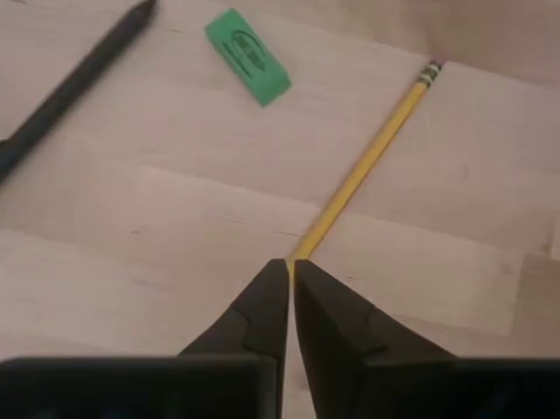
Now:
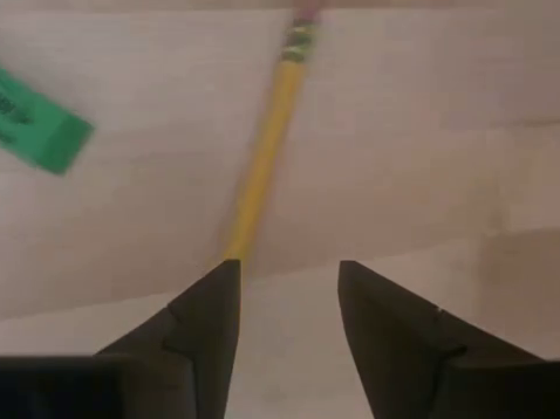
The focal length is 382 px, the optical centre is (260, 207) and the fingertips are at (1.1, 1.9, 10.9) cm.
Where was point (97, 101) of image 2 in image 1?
[300, 71]
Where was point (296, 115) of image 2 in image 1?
[414, 120]
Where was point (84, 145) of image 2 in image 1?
[282, 94]
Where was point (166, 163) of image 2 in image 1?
[323, 121]
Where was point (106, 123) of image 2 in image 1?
[299, 85]
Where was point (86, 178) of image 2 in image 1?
[274, 115]
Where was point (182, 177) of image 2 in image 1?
[329, 134]
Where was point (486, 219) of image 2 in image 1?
[535, 241]
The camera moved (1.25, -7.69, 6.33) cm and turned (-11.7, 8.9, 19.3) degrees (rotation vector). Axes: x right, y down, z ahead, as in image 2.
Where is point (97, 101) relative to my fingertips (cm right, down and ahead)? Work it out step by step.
In image 1: (300, 71)
Lens distortion: small
Corrected for the turn = (300, 71) rotated by (11.7, -8.9, -19.3) degrees = (176, -21)
Disparity in y = -21 - 101 = -122 px
Pixels from centre = -21 - 207 = -228 px
Depth = (focal length · move down - pixels from centre · move ahead) / disparity = (382 · (-7.69) - (-228) · 6.33) / (-122) = (-2937.58 - (-1443.24)) / (-122) = -1494.34 / (-122) = 12.2 cm
Right of the camera = (x - centre x) · depth / focal length = (97 - 260) · 12.2 / 382 = -5.2 cm
Down from the camera = (y - centre y) · depth / focal length = (101 - 207) · 12.2 / 382 = -3.4 cm
From the fingertips = (right, down, depth) - fingertips = (-5.2, -3.4, 12.2) - (1.1, 1.9, 10.9) = (-6.3, -5.3, 1.3) cm
Between the fingers? no
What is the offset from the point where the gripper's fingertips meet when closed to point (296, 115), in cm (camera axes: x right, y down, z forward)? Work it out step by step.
In image 1: (414, 120)
Lens distortion: small
Corrected for the turn = (414, 120) rotated by (11.7, -8.9, -19.3) degrees = (308, 1)
Disparity in y = 1 - 115 = -114 px
Pixels from centre = 1 - 207 = -206 px
Depth = (focal length · move down - pixels from centre · move ahead) / disparity = (382 · (-7.69) - (-206) · 6.33) / (-114) = (-2937.58 - (-1303.98)) / (-114) = -1633.6 / (-114) = 14.3 cm
Right of the camera = (x - centre x) · depth / focal length = (296 - 260) · 14.3 / 382 = 1.3 cm
Down from the camera = (y - centre y) · depth / focal length = (115 - 207) · 14.3 / 382 = -3.4 cm
From the fingertips = (right, down, depth) - fingertips = (1.3, -3.4, 14.3) - (1.1, 1.9, 10.9) = (0.2, -5.3, 3.4) cm
Between the fingers? no
